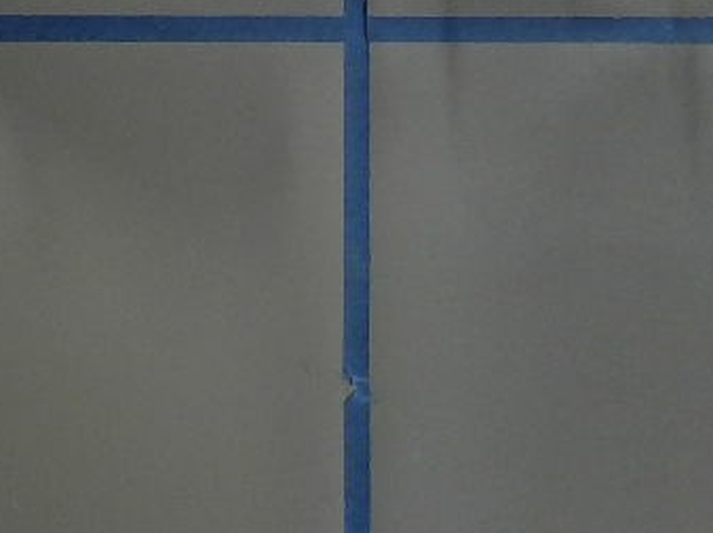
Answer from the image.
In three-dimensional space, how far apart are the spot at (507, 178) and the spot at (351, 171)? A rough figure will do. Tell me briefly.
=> That's roughly 2 inches.
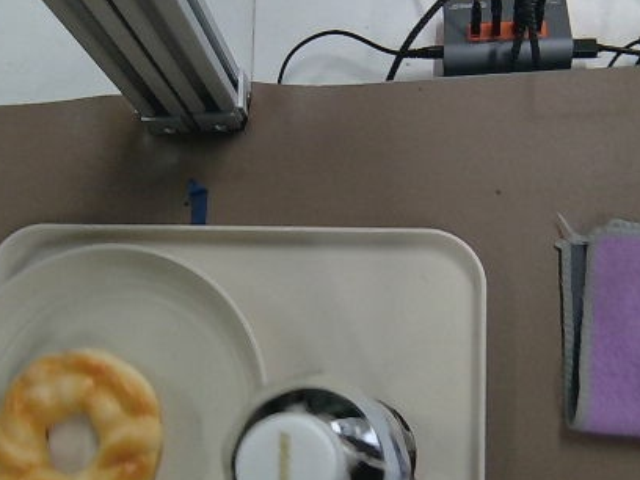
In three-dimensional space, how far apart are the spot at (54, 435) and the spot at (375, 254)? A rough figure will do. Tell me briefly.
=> That's roughly 8 inches.
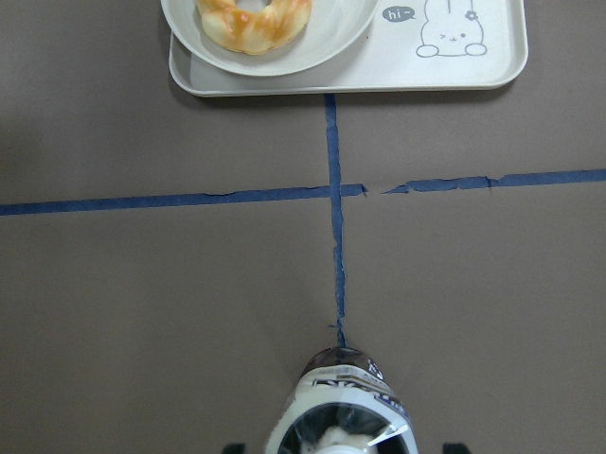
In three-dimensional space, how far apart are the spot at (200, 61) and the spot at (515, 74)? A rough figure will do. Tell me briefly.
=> That's roughly 11 inches.
